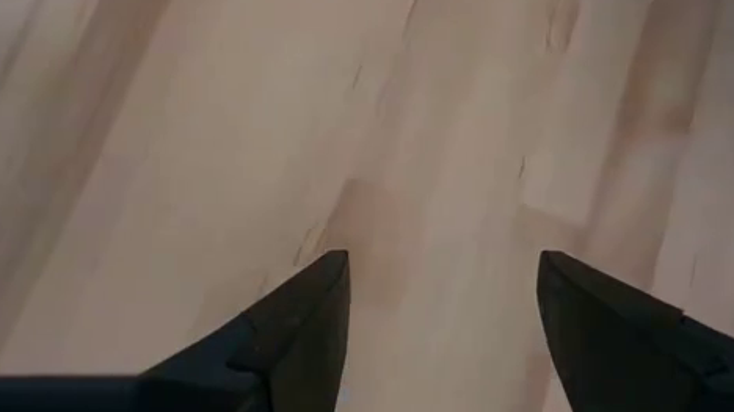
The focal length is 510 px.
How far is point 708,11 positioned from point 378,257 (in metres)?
0.259

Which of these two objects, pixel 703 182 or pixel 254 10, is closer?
pixel 254 10

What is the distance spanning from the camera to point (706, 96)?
29.6 centimetres

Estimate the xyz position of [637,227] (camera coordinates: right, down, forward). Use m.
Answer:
(0.156, 0.013, 0.283)

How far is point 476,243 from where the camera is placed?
0.873ft

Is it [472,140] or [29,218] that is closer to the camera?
[29,218]

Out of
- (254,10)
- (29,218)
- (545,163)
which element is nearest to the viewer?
(29,218)

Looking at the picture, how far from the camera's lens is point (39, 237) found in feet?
0.767

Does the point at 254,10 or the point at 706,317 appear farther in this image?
the point at 706,317

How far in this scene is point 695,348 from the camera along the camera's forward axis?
0.063 m

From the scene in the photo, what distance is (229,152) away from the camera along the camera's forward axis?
249 millimetres

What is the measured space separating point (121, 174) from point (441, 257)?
158mm

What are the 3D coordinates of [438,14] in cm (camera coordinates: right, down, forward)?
(3.9, -10.4, 27.0)

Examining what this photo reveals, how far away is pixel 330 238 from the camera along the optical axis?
254 millimetres

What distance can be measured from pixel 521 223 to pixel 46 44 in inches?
9.71

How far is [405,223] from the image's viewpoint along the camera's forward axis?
0.855ft

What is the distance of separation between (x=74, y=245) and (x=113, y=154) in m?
0.044

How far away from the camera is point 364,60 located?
0.262 meters

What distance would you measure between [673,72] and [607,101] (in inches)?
2.01

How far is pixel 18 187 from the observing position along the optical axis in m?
0.234

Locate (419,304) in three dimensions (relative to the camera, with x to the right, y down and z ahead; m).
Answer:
(0.027, 0.050, 0.260)

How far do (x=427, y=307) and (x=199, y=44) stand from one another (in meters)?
0.172

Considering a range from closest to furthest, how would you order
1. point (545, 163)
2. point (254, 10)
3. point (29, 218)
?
point (29, 218) → point (254, 10) → point (545, 163)
